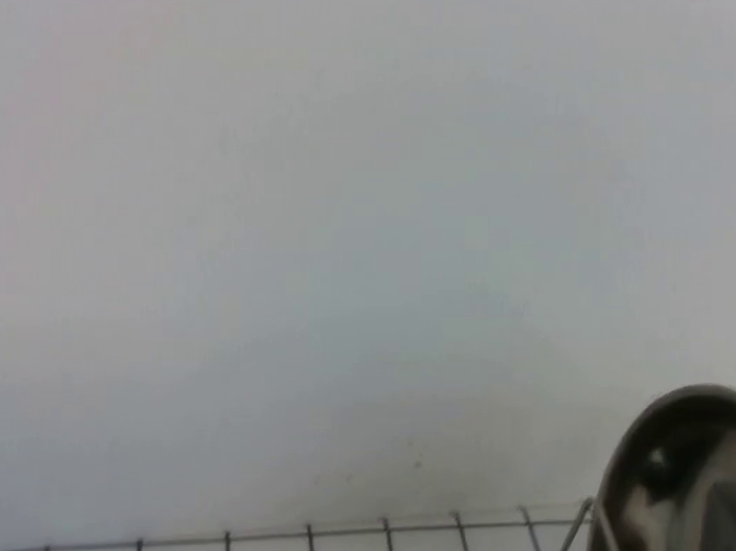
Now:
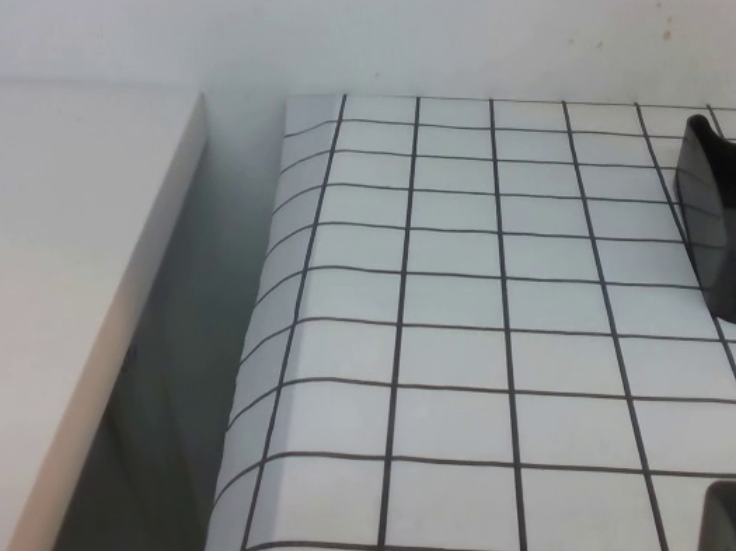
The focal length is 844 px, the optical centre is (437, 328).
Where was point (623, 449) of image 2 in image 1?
out of view
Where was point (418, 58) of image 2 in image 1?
[138, 516]
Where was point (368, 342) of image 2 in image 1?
out of view
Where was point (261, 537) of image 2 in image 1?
out of view
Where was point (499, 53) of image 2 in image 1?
[235, 503]
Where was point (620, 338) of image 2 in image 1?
out of view
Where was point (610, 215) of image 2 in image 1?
out of view
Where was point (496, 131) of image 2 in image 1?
out of view
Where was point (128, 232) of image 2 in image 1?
out of view
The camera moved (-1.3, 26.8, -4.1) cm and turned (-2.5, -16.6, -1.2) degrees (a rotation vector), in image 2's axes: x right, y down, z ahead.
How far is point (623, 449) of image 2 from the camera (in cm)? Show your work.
In image 1: out of view, so can't triangulate
Depth: about 33.6 cm
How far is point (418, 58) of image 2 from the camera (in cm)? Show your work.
In image 1: (138, 516)
Lens distortion: small
Corrected for the turn = (138, 516) rotated by (2.5, 16.6, 1.2) degrees = (392, 465)
Shift in y = 465 - 58 = 407 px
Pixels from centre = 465 - 328 = 137 px
Depth = (focal length * move down - pixels from centre * move ahead) / shift = (844 * 26.8 - 137 * (-4.1)) / 407 = (22619.2 - (-561.7)) / 407 = 23180.9 / 407 = 57.0 cm
